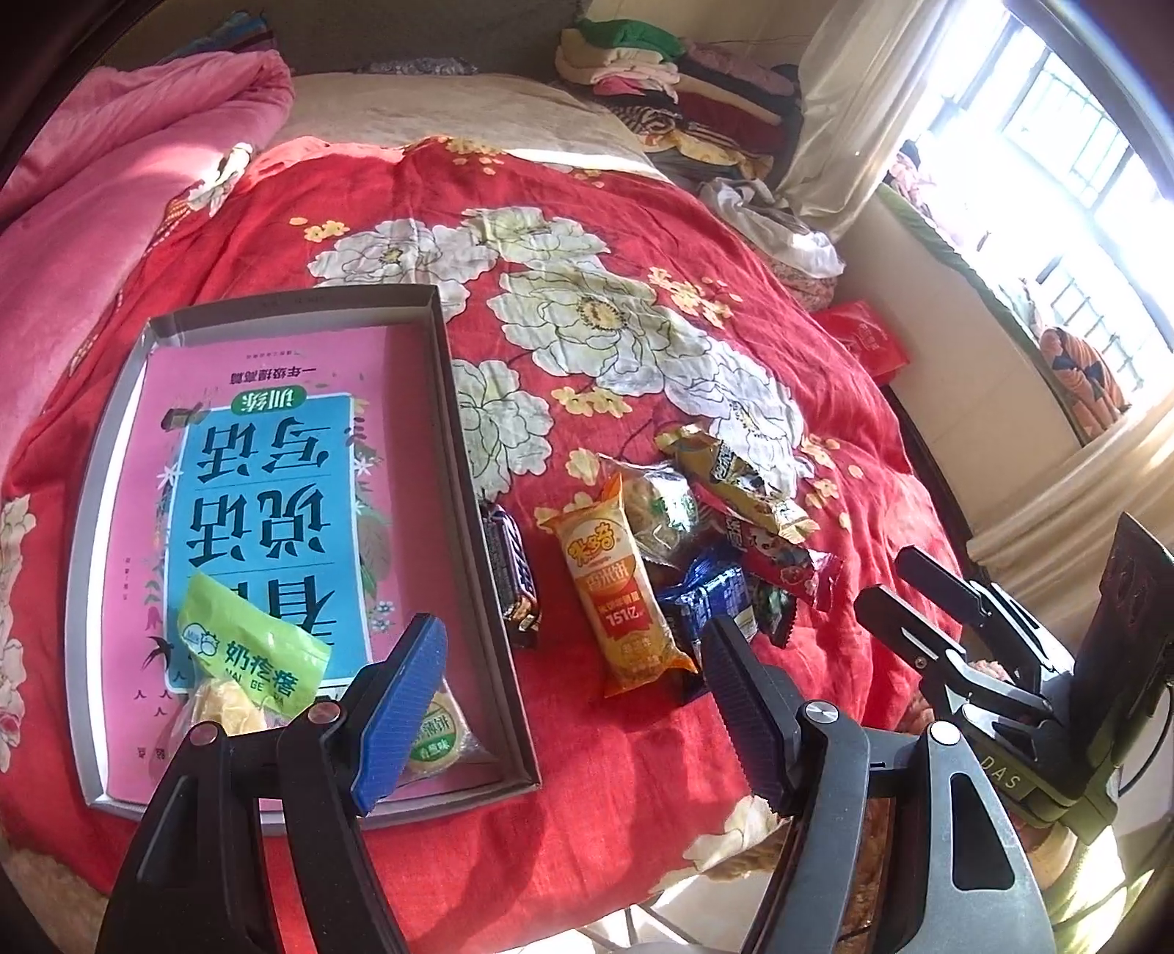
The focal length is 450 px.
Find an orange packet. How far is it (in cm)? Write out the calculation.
Position in the image: (624, 587)
Endpoints: (584, 506), (651, 681)
Apparent size = √((651 - 584)² + (681 - 506)²) = 187 px
True size ≈ 9.0 cm
Depth = focal length × true size / apparent size = 450 × 9.0 / 187 = 21.7 cm
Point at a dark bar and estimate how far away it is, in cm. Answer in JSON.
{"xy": [509, 569], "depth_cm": 20.2}
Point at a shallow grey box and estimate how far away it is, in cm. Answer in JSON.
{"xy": [469, 514], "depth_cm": 21.1}
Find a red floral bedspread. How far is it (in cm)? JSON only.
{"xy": [660, 770], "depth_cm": 19.5}
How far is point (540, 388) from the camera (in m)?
0.289
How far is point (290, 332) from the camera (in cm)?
24.7
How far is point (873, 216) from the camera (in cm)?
118.1
